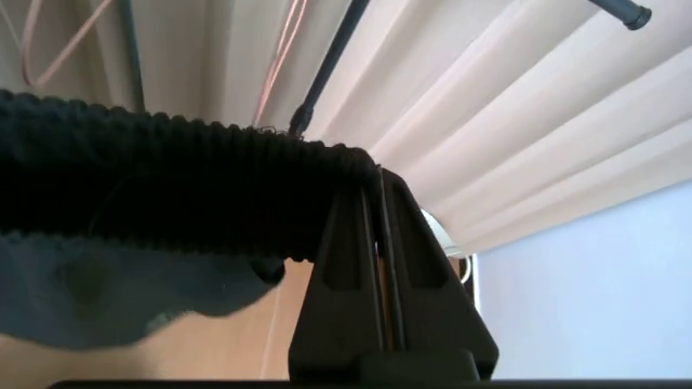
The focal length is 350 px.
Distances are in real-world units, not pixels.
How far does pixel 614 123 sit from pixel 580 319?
2.018 feet

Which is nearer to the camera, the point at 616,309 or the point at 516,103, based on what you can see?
the point at 516,103

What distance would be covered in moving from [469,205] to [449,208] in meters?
0.073

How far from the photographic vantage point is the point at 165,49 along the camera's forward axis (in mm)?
762

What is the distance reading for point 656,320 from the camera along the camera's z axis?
889 mm

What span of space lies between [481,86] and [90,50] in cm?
84.7

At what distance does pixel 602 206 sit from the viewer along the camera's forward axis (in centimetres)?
104.7

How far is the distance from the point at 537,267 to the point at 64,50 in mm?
1520

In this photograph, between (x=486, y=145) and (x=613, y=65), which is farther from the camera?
(x=486, y=145)

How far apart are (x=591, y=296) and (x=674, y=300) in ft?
0.662

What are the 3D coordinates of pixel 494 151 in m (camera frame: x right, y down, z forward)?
(0.409, -0.117, 0.955)

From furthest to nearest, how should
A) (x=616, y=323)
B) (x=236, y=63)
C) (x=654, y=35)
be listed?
(x=616, y=323), (x=236, y=63), (x=654, y=35)

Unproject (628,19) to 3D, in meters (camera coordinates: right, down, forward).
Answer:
(0.337, -0.207, 0.413)

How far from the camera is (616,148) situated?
87.0 cm

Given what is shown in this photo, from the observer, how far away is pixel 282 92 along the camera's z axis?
2.841ft

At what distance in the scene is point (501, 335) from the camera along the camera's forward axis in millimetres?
1324

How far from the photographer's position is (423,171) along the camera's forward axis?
43.07 inches

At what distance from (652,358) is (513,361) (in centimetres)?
44.9

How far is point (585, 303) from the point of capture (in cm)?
106.4

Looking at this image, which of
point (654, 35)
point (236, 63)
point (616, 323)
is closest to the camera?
point (654, 35)

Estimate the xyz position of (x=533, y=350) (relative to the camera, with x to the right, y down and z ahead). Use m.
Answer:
(0.644, 0.532, 1.188)

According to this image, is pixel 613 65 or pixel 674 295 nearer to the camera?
pixel 613 65

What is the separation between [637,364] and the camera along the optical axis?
905 mm
